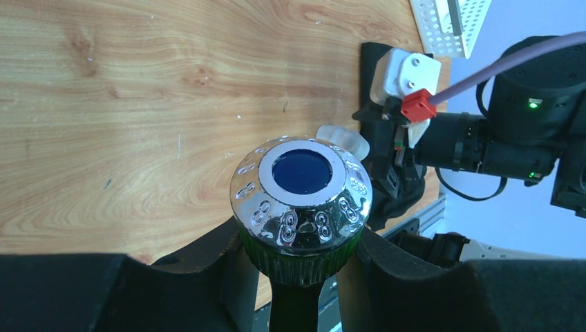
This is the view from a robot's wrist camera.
Query: Looking from the camera, how much further away is the spot at pixel (448,21) than the spot at pixel (257,19)?
A: 0.215 meters B: 0.447 meters
Result: A
Query: How far away does the spot at pixel (531,94) sit from the point where this was shot?
A: 0.202 meters B: 0.093 meters C: 0.042 meters D: 0.442 meters
Result: A
Query: Is the spot at pixel (39,269) more distant from the camera than 0.02 meters?
A: Yes B: No
Result: A
Query: how far away is the spot at pixel (164,49) from the camera in this shot
A: 0.061 meters B: 0.123 meters C: 0.246 meters
Result: C
Query: Is the spot at pixel (486,34) less than 0.6 meters away from where the picture was taken?
A: No B: Yes
Result: A
Query: Measure how far the spot at pixel (531,94) and the spot at pixel (257,19) are from each other.
A: 0.928 meters B: 0.483 meters C: 0.251 meters D: 1.785 meters
Result: C
Query: How far is the spot at pixel (332,16) from me, looking through this camera?
A: 0.393 meters B: 0.710 meters
Result: A
Query: what is distance between the spot at pixel (332,16) and the spot at pixel (448,21)
A: 0.526 meters B: 0.262 meters C: 1.055 meters
Result: B
